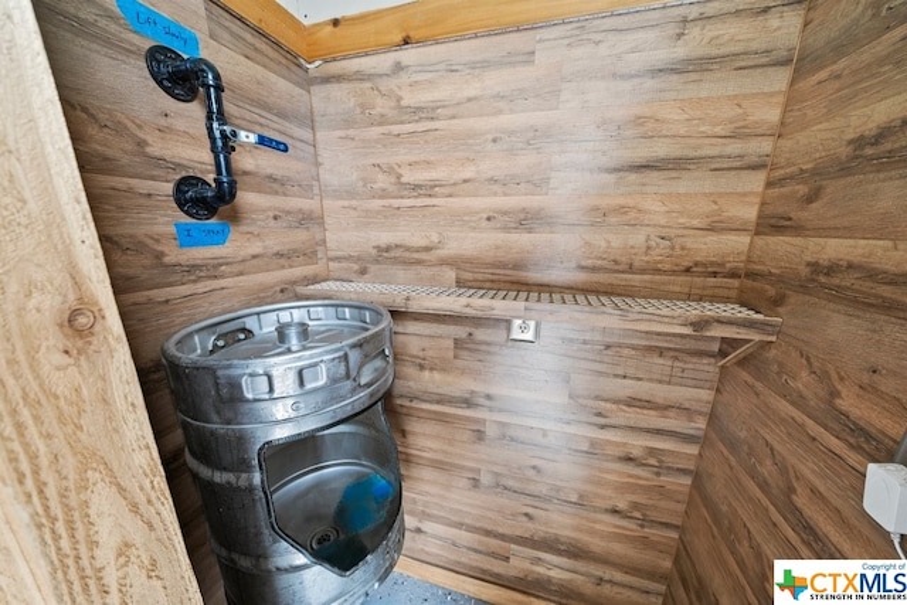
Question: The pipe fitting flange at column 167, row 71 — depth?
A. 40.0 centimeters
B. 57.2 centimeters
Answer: B

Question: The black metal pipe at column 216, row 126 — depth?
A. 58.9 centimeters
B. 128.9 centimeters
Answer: A

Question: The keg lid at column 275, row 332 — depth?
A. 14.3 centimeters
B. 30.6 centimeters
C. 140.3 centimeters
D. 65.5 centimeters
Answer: D

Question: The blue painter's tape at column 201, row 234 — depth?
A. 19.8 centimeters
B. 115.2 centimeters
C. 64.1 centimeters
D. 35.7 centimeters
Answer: C

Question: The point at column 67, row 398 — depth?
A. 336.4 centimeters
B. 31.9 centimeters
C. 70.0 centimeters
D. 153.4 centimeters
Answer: B

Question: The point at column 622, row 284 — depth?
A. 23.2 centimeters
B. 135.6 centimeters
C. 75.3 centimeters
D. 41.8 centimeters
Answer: C

